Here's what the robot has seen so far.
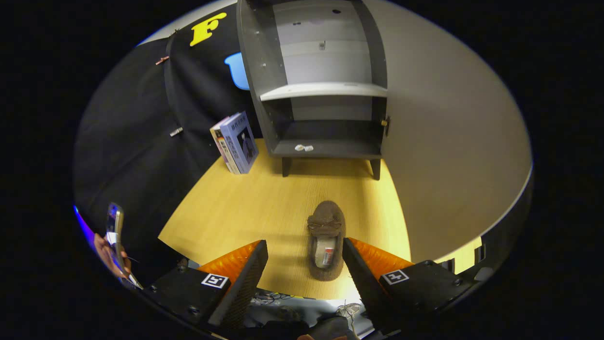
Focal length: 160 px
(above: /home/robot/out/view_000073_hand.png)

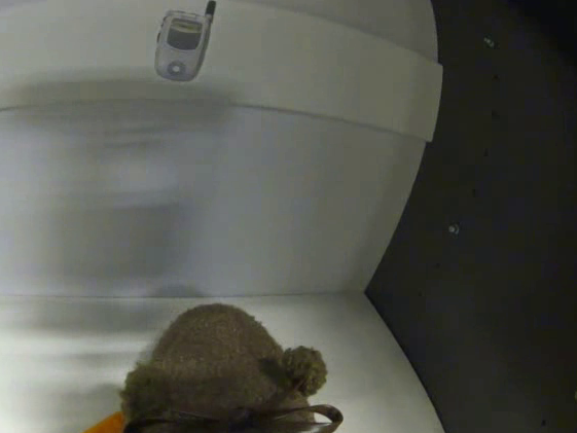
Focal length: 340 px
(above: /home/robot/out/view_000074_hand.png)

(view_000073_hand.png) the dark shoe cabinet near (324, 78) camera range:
53 cm
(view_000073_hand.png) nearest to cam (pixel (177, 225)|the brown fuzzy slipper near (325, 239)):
the brown fuzzy slipper near (325, 239)
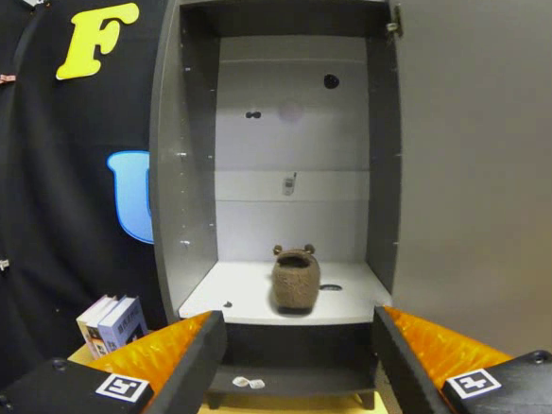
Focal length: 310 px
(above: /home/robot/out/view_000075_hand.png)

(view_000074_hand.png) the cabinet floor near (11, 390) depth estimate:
10 cm
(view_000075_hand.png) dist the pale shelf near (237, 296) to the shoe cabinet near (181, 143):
31 cm
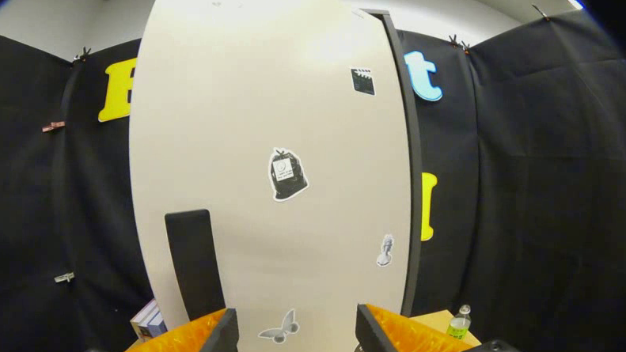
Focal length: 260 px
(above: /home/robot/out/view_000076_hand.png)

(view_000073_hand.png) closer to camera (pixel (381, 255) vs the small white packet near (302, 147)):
pixel (381, 255)
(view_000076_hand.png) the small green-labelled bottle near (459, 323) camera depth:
49 cm
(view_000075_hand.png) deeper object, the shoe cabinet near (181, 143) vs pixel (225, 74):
pixel (225, 74)
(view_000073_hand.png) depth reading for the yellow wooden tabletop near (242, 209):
51 cm
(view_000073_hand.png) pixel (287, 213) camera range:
47 cm
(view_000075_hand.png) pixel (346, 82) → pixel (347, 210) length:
34 cm
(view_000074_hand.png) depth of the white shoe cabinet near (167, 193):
18 cm
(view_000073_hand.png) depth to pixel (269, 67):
41 cm
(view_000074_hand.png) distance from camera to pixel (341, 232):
24 cm
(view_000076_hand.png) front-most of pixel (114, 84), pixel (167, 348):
pixel (167, 348)
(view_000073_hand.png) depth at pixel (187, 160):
86 cm
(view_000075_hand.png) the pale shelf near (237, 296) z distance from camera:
50 cm
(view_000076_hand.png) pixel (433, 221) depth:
93 cm
